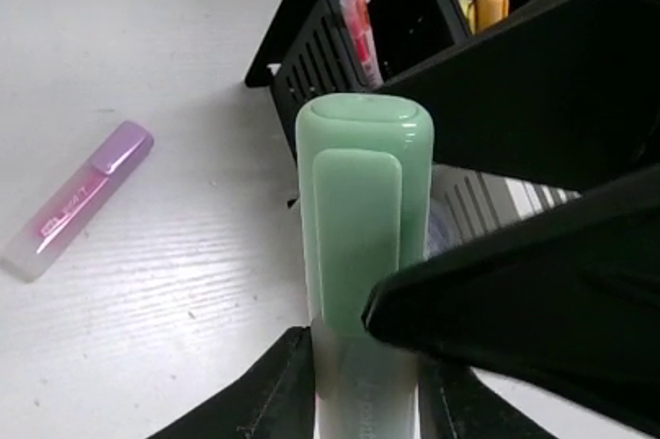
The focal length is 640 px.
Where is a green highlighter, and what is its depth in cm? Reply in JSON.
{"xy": [363, 144], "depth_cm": 10.3}
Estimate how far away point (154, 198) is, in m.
0.41
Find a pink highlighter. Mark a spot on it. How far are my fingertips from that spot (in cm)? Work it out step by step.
Where the fingertips would meet: pixel (369, 341), depth ≈ 14.9 cm
Pink highlighter: pixel (43, 239), depth ≈ 36.9 cm
Ahead = object depth - fingertip depth = 36.9 - 14.9 = 22.0 cm
Right of the fingertips ≈ -19.8 cm
Down from the fingertips ≈ -3.5 cm
Total distance = sqrt(ahead^2 + right^2 + down^2) = sqrt(22.0^2 + (-19.8)^2 + (-3.5)^2) = 29.8 cm
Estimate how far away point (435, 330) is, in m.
0.10
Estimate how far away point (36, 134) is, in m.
0.39
